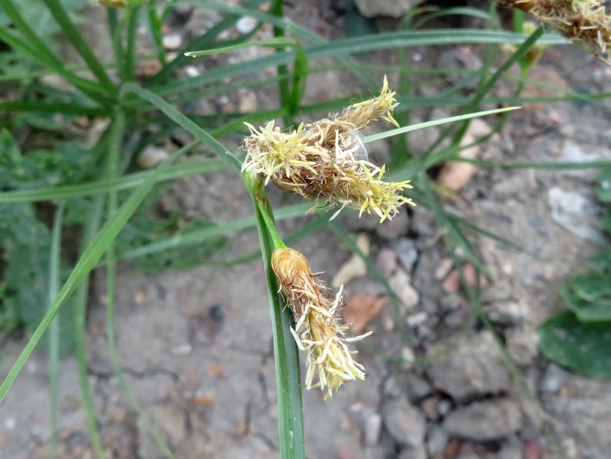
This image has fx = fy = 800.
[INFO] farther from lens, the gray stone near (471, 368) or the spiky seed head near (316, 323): The gray stone
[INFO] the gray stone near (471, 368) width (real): 2.3 cm
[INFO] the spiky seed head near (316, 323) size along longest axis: 2.1 cm
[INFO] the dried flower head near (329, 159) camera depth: 11.5 cm
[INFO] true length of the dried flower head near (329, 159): 2.5 cm
